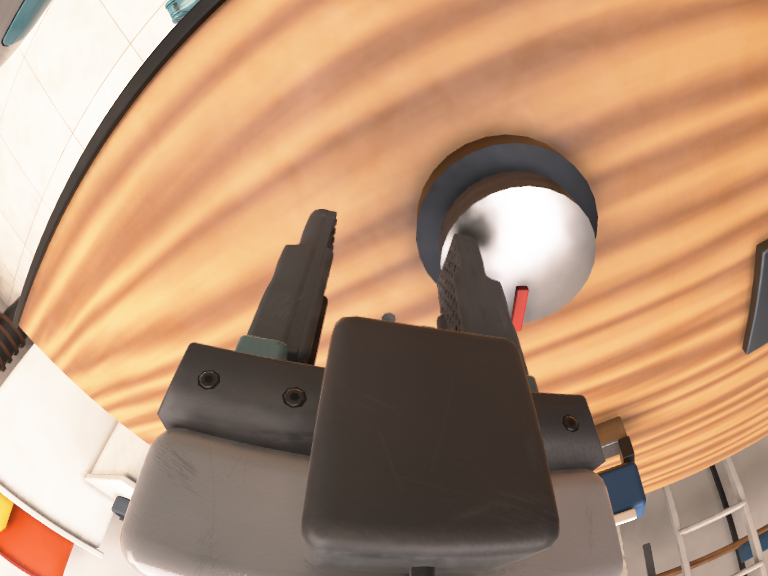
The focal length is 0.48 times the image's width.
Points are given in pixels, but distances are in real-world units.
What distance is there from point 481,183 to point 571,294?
72mm

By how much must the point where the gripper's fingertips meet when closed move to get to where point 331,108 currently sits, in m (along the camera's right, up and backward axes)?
(-0.029, 0.074, -0.012)

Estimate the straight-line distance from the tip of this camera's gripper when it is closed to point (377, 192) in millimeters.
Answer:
52

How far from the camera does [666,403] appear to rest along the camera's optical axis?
28.6cm

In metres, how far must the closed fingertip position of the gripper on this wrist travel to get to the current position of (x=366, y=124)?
0.068

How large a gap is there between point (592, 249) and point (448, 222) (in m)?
0.070

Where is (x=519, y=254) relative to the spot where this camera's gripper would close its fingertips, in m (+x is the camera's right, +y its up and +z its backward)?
(0.056, -0.002, 0.005)

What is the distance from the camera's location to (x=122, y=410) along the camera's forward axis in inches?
16.11

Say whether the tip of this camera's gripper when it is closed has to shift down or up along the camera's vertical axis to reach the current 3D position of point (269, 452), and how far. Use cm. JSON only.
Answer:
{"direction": "down", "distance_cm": 4.6}

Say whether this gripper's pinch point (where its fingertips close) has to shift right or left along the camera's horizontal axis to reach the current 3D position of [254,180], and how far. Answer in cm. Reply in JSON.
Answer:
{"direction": "left", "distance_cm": 7.7}

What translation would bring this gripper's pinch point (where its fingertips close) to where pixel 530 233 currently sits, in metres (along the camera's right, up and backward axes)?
(0.059, 0.006, 0.012)

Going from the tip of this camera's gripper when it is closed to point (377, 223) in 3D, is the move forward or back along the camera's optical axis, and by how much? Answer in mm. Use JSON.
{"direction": "forward", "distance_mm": 49}

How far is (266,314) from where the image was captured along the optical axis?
95 millimetres

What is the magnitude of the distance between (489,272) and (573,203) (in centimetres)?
4.9

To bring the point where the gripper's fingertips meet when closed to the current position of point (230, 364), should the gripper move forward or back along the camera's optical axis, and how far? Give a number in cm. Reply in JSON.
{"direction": "back", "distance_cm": 8.8}

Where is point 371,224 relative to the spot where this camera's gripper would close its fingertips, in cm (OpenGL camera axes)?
(-1.0, 1.9, -5.0)

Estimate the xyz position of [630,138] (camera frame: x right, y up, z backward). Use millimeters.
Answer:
(134, 81, -156)

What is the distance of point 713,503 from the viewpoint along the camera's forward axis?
1.269 m

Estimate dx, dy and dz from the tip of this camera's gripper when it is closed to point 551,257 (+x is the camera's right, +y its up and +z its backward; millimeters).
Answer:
(72, -3, 6)

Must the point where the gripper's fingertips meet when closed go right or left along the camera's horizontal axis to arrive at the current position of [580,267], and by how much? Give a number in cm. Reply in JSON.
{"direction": "right", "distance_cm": 9.0}
